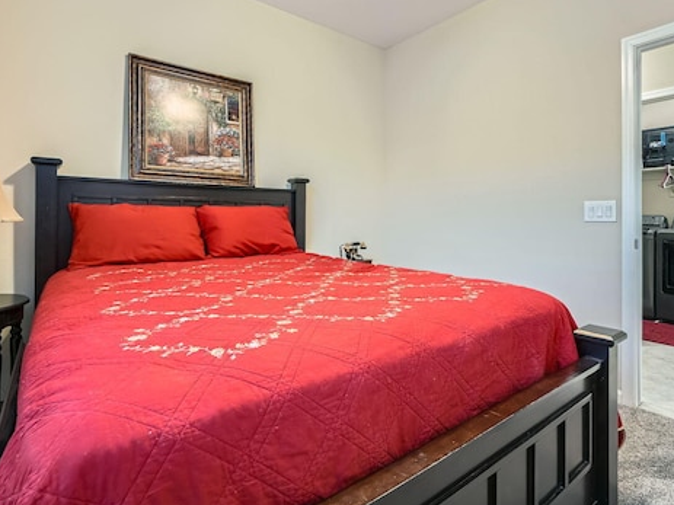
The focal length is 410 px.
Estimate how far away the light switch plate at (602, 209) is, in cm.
244.9
